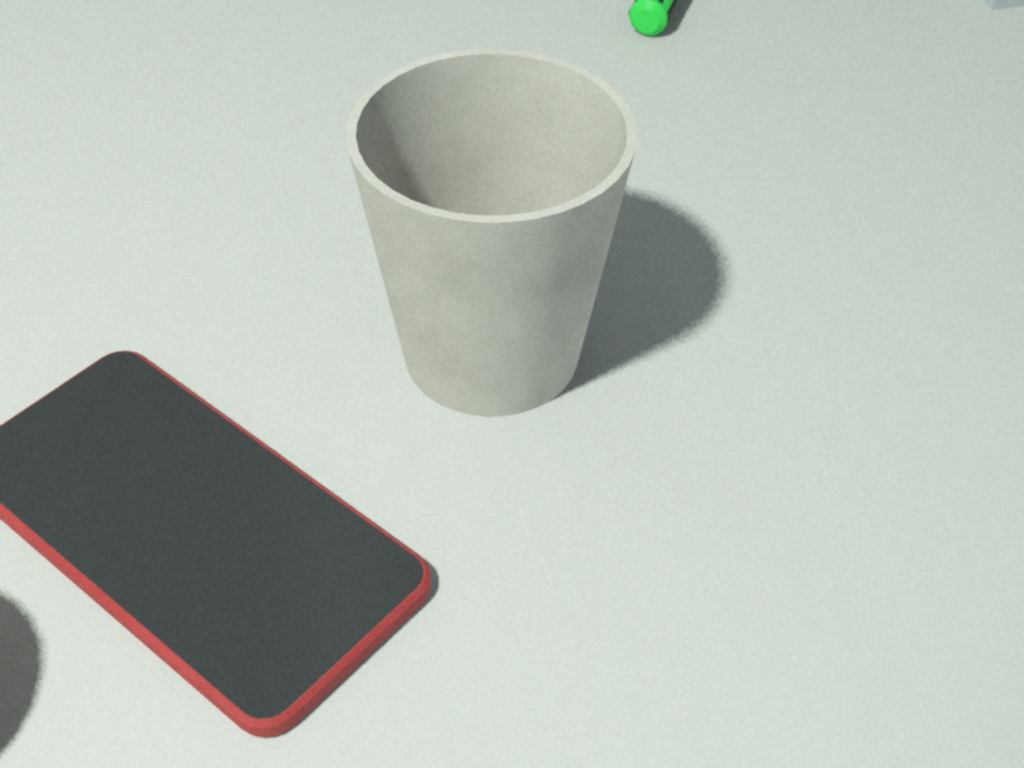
How far do you reckon the phone at x=203, y=540 is from the cup at x=491, y=274 in meters? approx. 0.118 meters
How far do you reckon the spot at pixel x=642, y=144 is from the spot at pixel x=203, y=757 in meters? approx. 0.311 meters
How far do you reckon the spot at pixel x=304, y=111 is from the spot at pixel x=76, y=511 in meters? approx. 0.227 meters
How far do you reckon the spot at pixel x=736, y=293 is from the spot at pixel x=369, y=199 in meters? approx. 0.162 meters
Work out how far the phone at x=203, y=540 is from the camera's viewpoint. (in meters) approx. 0.395 meters
Is it the case that the spot at pixel x=304, y=111 is closer to the camera than the cup at x=491, y=274? Answer yes or no. no
How much extra distance from the camera does the spot at pixel x=642, y=144 have compared with the spot at pixel x=407, y=203 in meters? approx. 0.179 meters
Say the depth of the spot at pixel x=369, y=199. (in meters) approx. 0.384 meters
